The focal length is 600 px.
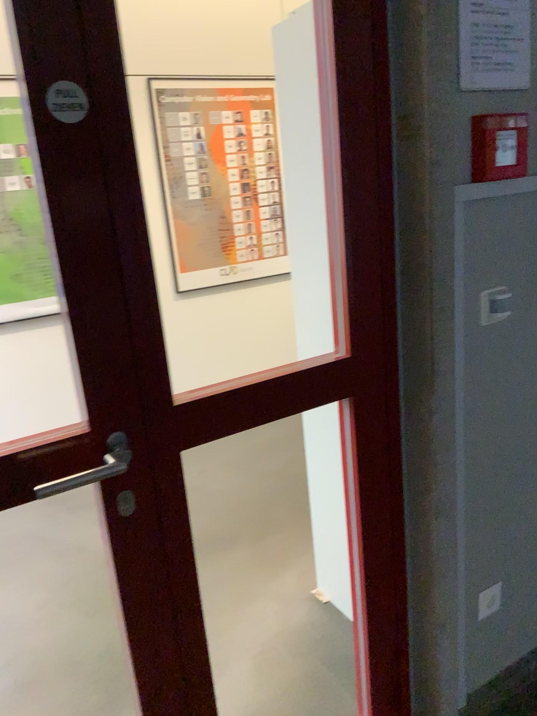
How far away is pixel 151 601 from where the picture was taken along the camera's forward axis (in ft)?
3.67

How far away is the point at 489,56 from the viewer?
1.26 meters

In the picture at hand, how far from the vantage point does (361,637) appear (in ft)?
4.74

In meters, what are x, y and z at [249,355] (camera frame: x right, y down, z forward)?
(-0.13, 0.04, 4.36)

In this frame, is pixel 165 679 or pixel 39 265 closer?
pixel 165 679

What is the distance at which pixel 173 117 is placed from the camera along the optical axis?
370 cm

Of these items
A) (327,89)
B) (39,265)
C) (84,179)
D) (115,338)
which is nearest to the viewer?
(84,179)

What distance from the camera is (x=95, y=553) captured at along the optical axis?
2.53m

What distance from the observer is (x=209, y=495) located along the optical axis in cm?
299

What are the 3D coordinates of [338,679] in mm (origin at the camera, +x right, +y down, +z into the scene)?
(216, 1001, 1812)

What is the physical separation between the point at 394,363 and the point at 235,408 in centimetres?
42

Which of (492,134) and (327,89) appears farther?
(492,134)

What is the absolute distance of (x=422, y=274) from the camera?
1.25 meters

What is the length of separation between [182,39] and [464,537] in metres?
3.34

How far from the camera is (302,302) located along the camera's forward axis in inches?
73.0

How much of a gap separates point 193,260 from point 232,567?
7.00ft

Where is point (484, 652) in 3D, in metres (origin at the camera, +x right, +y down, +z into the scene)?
(0.61, 0.84, 1.67)

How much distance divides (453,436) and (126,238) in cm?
86

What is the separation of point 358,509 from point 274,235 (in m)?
3.19

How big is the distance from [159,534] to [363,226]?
0.72 meters

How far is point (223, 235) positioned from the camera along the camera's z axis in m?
4.03

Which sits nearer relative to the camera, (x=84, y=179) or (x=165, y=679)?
(x=84, y=179)

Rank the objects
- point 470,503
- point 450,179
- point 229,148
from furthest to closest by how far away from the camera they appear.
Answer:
point 229,148, point 470,503, point 450,179
